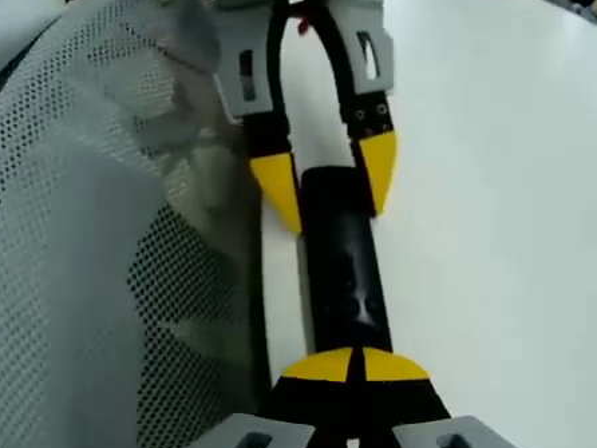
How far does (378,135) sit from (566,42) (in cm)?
54.0

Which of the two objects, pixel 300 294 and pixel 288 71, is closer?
pixel 300 294

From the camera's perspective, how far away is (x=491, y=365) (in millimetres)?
118

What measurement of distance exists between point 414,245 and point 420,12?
0.349m

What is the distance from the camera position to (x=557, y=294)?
0.123m

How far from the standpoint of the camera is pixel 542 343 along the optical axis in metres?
0.114

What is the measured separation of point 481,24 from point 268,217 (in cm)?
40.5

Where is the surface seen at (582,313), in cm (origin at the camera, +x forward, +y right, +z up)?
(11.2, 18.9, -6.8)

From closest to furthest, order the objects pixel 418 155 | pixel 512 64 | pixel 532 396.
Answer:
pixel 532 396 → pixel 418 155 → pixel 512 64

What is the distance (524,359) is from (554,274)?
0.209 feet

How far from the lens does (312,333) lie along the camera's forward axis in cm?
14.4

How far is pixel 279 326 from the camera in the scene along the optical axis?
0.488ft

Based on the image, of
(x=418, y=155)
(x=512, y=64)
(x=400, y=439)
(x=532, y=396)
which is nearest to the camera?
(x=400, y=439)

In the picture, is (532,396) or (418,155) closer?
(532,396)

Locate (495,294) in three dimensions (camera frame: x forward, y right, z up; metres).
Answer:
(0.135, 0.115, -0.045)

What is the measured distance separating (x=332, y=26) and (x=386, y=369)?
0.153m

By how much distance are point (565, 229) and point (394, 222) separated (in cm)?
13.9

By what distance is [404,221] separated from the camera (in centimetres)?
16.5

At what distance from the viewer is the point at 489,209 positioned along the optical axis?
0.158m

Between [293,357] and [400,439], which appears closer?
[400,439]

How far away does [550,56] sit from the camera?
0.755 ft

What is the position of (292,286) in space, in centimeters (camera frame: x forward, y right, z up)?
(15.7, -0.4, -3.5)

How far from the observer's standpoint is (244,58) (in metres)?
0.123
